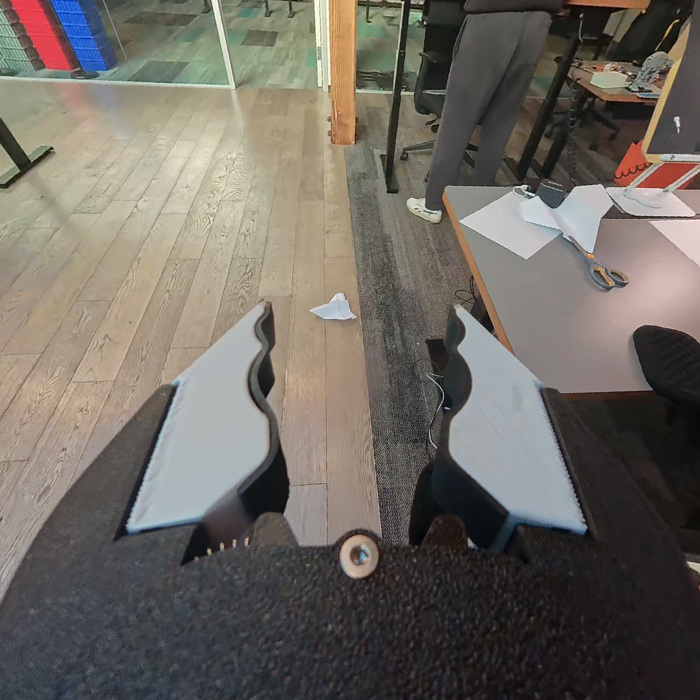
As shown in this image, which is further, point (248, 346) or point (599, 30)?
point (599, 30)

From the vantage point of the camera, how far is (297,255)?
1.884 meters

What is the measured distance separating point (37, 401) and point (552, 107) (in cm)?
318.7

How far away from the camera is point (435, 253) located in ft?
6.348

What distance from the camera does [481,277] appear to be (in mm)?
791

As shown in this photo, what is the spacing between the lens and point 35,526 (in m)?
1.084

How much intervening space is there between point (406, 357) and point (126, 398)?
1.121 m

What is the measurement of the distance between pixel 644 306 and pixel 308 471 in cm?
106.3

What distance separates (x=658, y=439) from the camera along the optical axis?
1271 millimetres

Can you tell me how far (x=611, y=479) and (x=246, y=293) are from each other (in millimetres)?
1754

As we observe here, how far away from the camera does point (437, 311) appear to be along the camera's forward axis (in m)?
1.652

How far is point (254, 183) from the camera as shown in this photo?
234.6 centimetres

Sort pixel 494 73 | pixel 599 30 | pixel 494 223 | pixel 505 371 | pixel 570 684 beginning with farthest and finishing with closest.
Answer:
pixel 599 30
pixel 494 73
pixel 494 223
pixel 505 371
pixel 570 684

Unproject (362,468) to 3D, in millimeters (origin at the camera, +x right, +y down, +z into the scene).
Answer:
(46, 406, 1196)

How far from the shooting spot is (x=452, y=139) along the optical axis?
5.750 ft

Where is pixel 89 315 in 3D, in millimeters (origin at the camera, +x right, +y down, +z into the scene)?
(-1176, -166, 1590)

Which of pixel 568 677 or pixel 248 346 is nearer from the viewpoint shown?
pixel 568 677

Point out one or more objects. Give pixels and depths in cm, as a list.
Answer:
- person (486, 69): 148.1 cm
- folded paper (334, 309): 159.8 cm
- creased sheet (574, 213): 91.8 cm
- grey worktop (574, 331): 69.4 cm
- grey carpet strip (394, 287): 175.0 cm
- wood floor (137, 243): 191.2 cm
